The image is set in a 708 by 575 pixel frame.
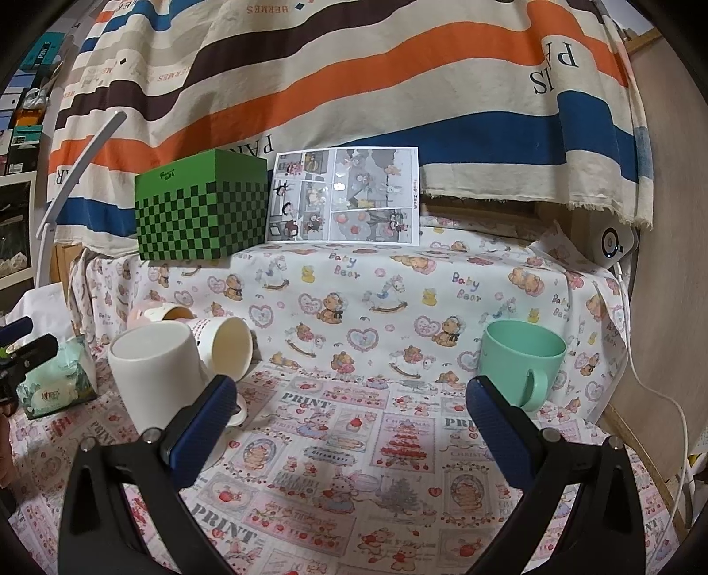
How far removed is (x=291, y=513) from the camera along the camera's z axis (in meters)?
0.143

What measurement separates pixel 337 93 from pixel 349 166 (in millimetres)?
128

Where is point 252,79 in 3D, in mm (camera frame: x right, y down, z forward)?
(-160, -350, 308)

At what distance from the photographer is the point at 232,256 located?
0.310 meters

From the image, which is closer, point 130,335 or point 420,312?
point 130,335

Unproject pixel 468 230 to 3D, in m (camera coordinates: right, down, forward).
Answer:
(0.168, -0.097, 0.358)

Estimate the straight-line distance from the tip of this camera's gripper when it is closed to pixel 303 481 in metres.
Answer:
0.120

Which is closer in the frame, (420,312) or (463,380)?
(420,312)

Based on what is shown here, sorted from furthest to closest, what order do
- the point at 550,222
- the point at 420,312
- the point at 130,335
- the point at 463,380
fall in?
the point at 550,222 > the point at 463,380 > the point at 420,312 > the point at 130,335

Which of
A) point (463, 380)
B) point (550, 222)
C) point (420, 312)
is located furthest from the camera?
point (550, 222)

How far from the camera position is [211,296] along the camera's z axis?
1.092 ft

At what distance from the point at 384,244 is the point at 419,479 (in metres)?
0.281

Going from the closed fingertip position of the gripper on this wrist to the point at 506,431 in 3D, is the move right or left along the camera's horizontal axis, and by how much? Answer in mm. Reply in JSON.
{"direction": "right", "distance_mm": 47}

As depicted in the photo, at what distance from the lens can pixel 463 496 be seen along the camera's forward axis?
0.500 ft

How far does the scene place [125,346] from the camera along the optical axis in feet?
0.468

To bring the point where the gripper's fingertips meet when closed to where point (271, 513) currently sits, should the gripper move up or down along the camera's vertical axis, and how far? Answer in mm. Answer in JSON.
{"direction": "down", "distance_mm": 115}

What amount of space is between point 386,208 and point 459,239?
112 millimetres

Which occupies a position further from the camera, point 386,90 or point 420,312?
point 386,90

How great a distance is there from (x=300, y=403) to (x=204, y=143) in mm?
424

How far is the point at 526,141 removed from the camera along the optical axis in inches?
9.05

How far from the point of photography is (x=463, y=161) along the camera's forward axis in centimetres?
29.5

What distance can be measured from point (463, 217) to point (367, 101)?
0.232m

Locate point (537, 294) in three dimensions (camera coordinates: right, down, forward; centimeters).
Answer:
(20.7, -0.4, 25.2)

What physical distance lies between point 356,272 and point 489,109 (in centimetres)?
25.7

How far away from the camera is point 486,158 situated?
0.880 ft

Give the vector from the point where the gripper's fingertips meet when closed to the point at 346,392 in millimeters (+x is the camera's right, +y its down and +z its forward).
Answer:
(-8, 69, 163)

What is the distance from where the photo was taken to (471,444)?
207 millimetres
